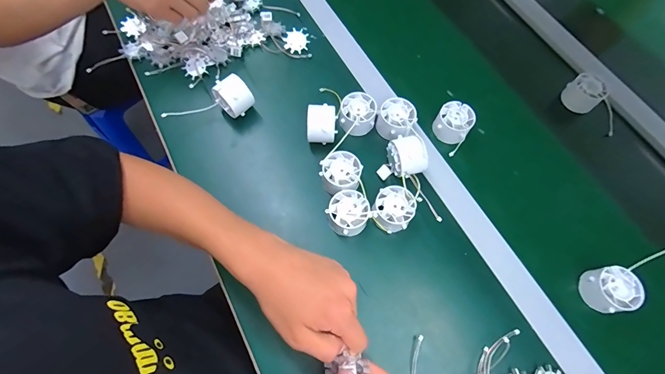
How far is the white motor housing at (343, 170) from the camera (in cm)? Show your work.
Endpoints: (331, 151), (331, 195)
Physical size: about 5.8 cm
Size in the image = 195 - 151 = 44 px
Focal length: about 340 px
Distance = focal length * physical size / size in the image = 340 * 5.8 / 44 = 44.8 cm
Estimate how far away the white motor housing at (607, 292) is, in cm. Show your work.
Endpoints: (578, 290), (644, 290)
Physical size: about 7.9 cm
Size in the image = 644 - 578 = 66 px
Distance = focal length * physical size / size in the image = 340 * 7.9 / 66 = 40.7 cm
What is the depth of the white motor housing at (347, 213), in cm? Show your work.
Endpoints: (348, 189), (348, 236)
Physical size: about 6.0 cm
Size in the image = 236 - 189 = 47 px
Distance = focal length * physical size / size in the image = 340 * 6.0 / 47 = 43.4 cm
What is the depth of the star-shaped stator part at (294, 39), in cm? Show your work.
Endpoints: (283, 41), (310, 41)
Physical size: about 4.2 cm
Size in the image = 310 - 283 = 27 px
Distance = focal length * physical size / size in the image = 340 * 4.2 / 27 = 52.9 cm
